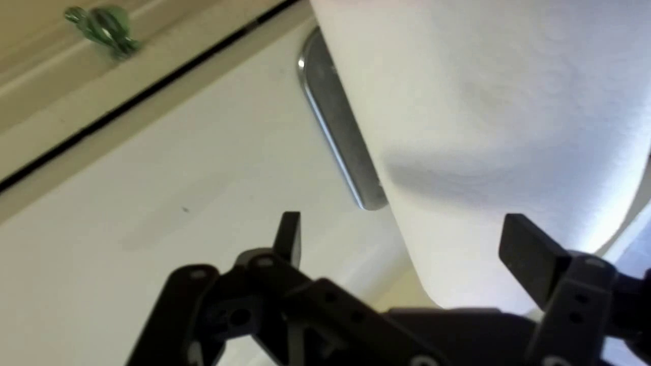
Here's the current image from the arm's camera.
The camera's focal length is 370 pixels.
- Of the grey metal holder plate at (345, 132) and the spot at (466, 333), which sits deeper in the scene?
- The grey metal holder plate at (345, 132) is farther.
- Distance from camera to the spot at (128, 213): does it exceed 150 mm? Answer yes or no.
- Yes
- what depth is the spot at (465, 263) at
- Maybe 256 mm.
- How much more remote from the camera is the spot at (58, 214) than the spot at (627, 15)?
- by 39 mm
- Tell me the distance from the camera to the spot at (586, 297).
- Roughly 92 mm from the viewpoint.
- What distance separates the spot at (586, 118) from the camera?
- Its depth is about 194 mm.
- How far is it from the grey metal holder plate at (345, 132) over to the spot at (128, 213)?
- About 160 mm, straight-line.
